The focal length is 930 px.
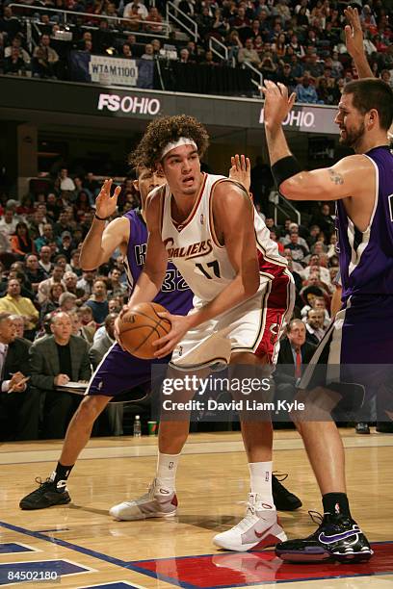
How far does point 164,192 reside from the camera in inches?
184

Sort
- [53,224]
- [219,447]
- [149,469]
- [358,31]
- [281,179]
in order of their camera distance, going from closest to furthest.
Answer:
[281,179], [358,31], [149,469], [219,447], [53,224]

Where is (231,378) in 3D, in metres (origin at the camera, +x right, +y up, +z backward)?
(0.17, -0.41, -4.56)

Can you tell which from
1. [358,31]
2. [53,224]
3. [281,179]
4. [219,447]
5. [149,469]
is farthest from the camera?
[53,224]

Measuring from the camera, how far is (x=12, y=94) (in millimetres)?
17375

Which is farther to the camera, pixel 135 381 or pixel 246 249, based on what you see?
pixel 135 381

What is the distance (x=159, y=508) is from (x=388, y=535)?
4.40ft

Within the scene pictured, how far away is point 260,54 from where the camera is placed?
2109 centimetres

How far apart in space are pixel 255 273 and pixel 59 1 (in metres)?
15.9

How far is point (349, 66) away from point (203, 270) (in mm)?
18949

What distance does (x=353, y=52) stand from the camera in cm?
487

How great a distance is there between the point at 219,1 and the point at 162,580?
2051 centimetres

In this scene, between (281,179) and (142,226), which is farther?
(142,226)

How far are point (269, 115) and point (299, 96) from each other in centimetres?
1710

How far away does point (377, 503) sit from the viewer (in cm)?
552

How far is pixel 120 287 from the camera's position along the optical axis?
1358 cm

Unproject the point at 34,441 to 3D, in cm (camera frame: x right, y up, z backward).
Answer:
(-158, -143, -905)

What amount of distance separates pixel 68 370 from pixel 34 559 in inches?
212

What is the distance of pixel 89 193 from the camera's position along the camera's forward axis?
733 inches

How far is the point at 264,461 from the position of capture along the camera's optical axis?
4.46 meters

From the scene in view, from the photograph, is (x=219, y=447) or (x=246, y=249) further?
(x=219, y=447)

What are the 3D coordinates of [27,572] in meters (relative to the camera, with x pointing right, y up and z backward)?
(-0.69, -1.13, -3.78)

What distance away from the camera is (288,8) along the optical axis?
23.3 metres
